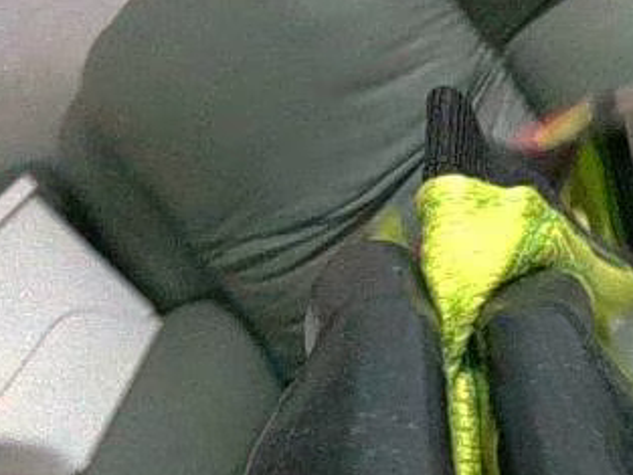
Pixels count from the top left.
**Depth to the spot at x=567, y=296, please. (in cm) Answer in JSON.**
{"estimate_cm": 8.1}

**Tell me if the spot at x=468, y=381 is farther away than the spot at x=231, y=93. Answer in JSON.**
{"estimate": false}

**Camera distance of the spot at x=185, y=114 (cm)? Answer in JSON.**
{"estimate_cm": 101.8}

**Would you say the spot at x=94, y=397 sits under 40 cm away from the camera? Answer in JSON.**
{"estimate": false}

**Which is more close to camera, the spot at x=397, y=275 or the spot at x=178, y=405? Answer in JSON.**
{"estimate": "spot at x=397, y=275"}

